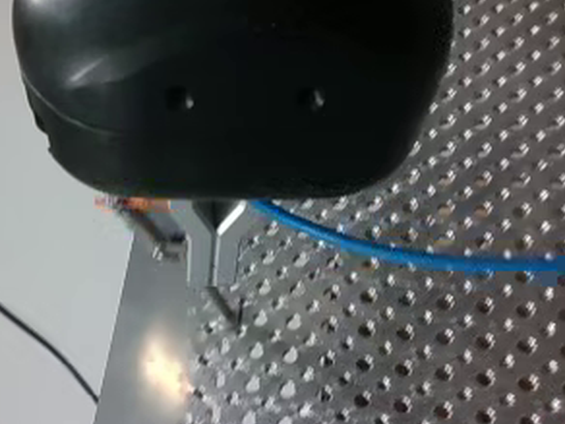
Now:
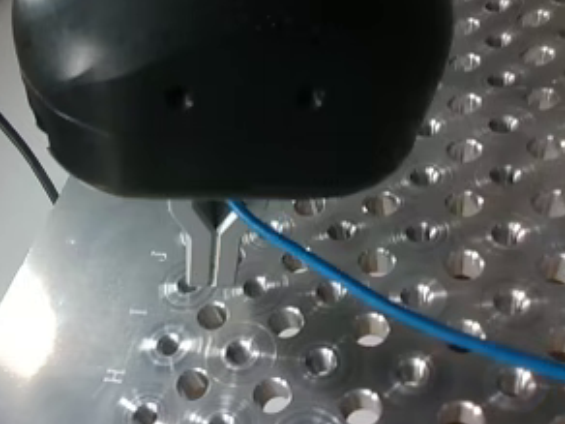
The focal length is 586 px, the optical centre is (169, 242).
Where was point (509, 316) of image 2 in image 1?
out of view
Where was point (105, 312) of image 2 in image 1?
out of view
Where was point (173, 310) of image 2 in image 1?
out of view
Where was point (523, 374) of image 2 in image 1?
out of view
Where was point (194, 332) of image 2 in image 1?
out of view
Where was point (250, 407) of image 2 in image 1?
out of view
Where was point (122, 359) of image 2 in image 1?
out of view
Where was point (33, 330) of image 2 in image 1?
out of view
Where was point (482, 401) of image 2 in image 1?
out of view
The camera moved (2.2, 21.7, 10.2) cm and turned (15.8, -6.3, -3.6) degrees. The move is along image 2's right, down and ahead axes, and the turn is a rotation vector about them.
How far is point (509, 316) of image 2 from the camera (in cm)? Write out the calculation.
In image 1: out of view, so can't triangulate
Estimated depth ≈ 13.5 cm
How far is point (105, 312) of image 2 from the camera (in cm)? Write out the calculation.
In image 1: out of view, so can't triangulate
Estimated depth ≈ 17.2 cm
